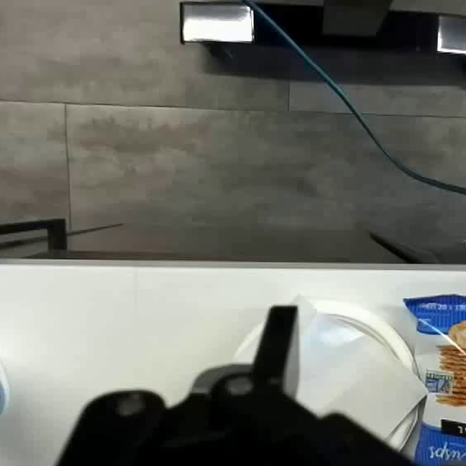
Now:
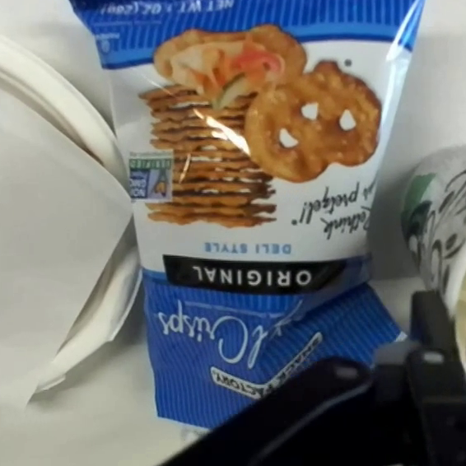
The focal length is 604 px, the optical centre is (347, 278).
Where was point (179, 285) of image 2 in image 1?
[446, 434]
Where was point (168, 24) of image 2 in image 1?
[451, 316]
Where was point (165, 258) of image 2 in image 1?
[442, 420]
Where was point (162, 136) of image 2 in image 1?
[446, 365]
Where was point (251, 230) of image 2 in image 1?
out of view
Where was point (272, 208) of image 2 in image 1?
out of view
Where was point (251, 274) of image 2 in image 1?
out of view
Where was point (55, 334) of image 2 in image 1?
hidden
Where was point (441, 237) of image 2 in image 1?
out of view
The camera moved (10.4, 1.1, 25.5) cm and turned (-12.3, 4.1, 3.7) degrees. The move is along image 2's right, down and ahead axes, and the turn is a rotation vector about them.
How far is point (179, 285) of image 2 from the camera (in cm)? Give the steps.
Same point in image 1: (446, 434)
Lens distortion: small
With the camera's turn undone = (446, 434) rotated by (12.3, -4.1, -3.7) degrees = (405, 295)
Shift in x = 405 − 179 = 226 px
Pixels from centre = 405 − 347 = 58 px
Depth = (focal length × move right − pixels from centre × move ahead) / shift = (604 × 10.4 − 58 × 25.5) / 226 = (6281.6 − 1479) / 226 = 4802.6 / 226 = 21.3 cm
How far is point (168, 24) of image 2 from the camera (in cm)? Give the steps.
Same point in image 1: (451, 316)
Lens distortion: small
With the camera's turn undone = (451, 316) rotated by (12.3, -4.1, -3.7) degrees = (406, 180)
Shift in x = 406 − 168 = 238 px
Pixels from centre = 406 − 347 = 59 px
Depth = (focal length × move right − pixels from centre × move ahead) / shift = (604 × 10.4 − 59 × 25.5) / 238 = (6281.6 − 1504.5) / 238 = 4777.1 / 238 = 20.1 cm
